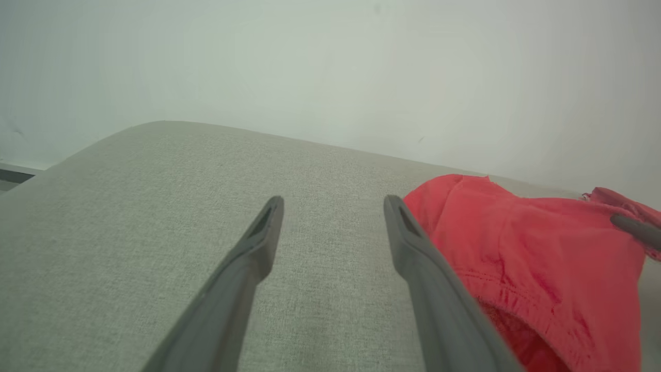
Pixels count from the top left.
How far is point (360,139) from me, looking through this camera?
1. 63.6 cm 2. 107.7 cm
1
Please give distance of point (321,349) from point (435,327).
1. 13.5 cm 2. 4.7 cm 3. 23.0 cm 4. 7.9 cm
1
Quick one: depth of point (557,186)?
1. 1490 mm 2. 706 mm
2
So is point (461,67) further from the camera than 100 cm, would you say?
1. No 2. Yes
1
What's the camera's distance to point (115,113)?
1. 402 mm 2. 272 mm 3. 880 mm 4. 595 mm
4
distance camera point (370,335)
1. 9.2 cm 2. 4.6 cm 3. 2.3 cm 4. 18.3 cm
4
